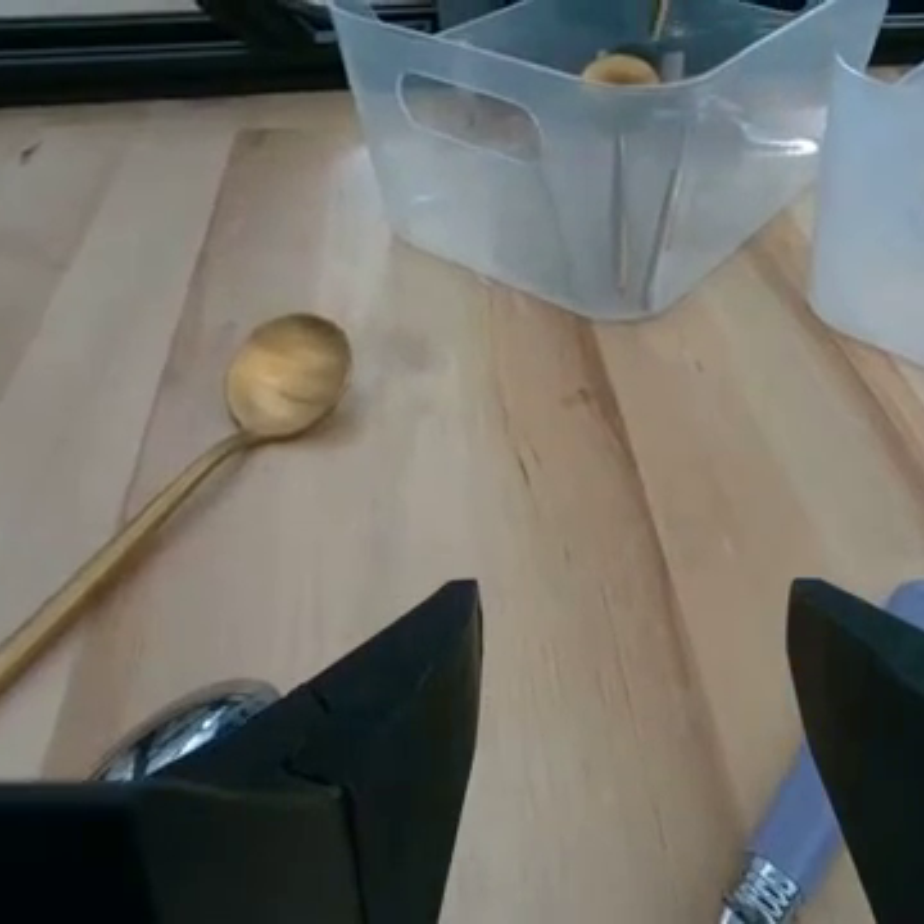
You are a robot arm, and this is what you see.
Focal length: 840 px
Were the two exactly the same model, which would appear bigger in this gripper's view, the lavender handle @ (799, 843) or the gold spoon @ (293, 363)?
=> The lavender handle
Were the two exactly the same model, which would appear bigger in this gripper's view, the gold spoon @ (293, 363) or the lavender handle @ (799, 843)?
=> The lavender handle
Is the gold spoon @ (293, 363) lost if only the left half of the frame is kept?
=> No
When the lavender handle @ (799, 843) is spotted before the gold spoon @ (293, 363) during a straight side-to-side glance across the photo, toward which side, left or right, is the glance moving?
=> Left
